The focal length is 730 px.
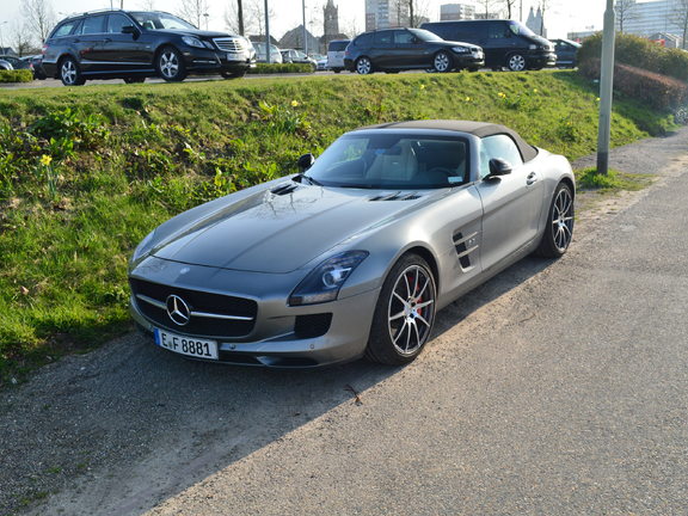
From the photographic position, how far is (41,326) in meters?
5.32

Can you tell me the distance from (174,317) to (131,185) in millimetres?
4096

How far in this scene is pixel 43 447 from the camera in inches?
151

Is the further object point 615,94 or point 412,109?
point 615,94

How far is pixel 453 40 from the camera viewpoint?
25.5 meters

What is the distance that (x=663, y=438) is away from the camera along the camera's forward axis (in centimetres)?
366

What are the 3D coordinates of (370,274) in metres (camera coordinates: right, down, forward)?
(0.16, 0.09, 4.29)

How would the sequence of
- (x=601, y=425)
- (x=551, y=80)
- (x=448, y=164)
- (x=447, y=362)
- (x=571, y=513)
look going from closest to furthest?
(x=571, y=513) → (x=601, y=425) → (x=447, y=362) → (x=448, y=164) → (x=551, y=80)

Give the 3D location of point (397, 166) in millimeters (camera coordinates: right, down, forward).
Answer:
(413, -710, 5701)

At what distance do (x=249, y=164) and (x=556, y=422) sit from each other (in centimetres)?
612

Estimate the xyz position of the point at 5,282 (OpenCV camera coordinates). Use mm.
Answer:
(-2748, 199, 5940)

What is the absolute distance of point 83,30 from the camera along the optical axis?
14.6m

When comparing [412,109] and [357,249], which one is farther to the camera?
[412,109]

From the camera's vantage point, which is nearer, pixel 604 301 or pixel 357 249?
pixel 357 249

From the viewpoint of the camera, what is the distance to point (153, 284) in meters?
4.53

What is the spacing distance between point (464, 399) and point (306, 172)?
8.96 ft

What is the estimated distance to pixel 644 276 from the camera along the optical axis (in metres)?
6.39

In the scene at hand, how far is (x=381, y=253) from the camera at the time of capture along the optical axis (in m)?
4.40

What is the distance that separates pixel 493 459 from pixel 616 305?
2.62 metres

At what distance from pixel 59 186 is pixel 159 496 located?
5.07 meters

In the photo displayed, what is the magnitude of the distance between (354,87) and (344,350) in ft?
33.3

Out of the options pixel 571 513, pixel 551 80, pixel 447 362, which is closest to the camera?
pixel 571 513

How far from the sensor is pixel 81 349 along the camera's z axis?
5182 millimetres
